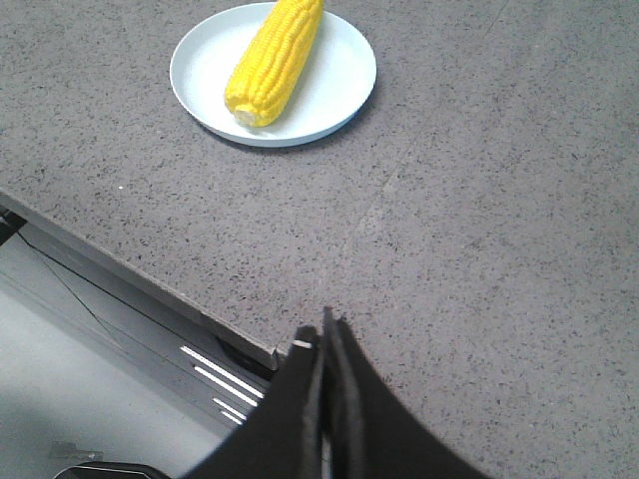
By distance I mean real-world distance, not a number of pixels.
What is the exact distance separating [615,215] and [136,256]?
1.193 ft

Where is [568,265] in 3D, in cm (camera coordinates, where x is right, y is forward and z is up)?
(18.3, 35.9, -2.8)

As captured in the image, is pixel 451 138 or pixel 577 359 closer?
pixel 577 359

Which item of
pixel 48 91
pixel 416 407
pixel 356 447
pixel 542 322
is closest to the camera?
pixel 356 447

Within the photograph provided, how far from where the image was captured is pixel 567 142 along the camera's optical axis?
1.400 feet

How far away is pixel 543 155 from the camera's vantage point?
16.44 inches

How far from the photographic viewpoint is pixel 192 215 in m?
0.374

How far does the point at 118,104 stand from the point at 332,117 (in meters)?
0.189

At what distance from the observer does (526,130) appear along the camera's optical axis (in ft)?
1.422

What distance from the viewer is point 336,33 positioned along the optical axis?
485mm

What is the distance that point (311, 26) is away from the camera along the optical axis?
450mm

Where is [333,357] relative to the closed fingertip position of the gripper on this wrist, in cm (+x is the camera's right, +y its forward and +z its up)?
(0.0, -2.1, 0.7)

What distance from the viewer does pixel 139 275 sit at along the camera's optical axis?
347 millimetres

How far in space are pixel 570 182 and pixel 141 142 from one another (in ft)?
1.163

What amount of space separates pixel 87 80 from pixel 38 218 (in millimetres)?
147

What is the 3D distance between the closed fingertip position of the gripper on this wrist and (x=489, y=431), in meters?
0.224

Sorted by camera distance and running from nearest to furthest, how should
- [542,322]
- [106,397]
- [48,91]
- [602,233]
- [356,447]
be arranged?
[356,447] → [542,322] → [602,233] → [48,91] → [106,397]

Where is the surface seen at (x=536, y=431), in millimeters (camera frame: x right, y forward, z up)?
(132, 297, -122)

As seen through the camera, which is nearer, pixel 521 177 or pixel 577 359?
pixel 577 359

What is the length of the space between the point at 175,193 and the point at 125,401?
940 mm

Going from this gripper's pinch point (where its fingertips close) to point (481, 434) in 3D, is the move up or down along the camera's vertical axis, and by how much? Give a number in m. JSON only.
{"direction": "down", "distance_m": 0.091}

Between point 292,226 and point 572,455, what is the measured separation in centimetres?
23.1

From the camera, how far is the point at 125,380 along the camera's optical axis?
1178mm

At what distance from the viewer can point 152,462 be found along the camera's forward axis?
3.562 ft

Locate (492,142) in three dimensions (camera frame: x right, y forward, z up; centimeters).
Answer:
(15.1, 42.4, 7.4)

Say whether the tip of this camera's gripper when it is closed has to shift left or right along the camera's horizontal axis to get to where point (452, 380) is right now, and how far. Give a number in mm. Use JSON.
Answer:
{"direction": "right", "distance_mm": 83}

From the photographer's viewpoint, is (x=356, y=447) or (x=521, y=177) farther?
(x=521, y=177)
